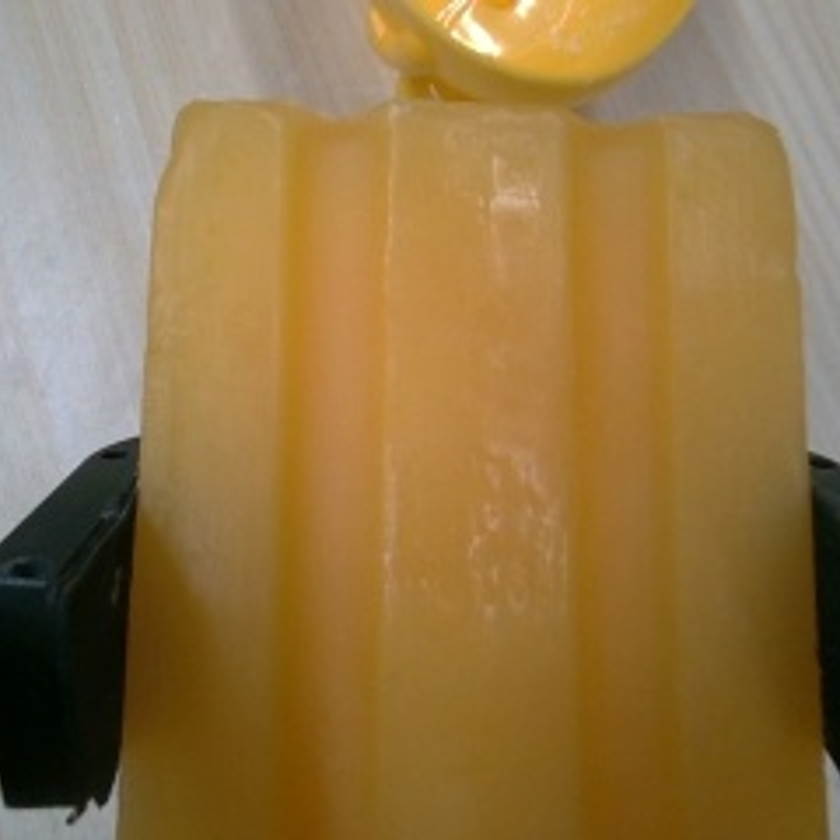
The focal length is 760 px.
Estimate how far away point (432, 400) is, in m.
0.074
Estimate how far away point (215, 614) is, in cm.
7.4
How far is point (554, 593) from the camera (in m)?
0.073
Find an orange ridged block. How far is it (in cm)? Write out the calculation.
Location: (474, 600)
Endpoints: (145, 470), (806, 470)
Apparent size = 806 - 145 = 661 px
Real size ~ 6.6 cm
Depth = focal length * real size / apparent size = 760 * 6.6 / 661 = 7.6 cm
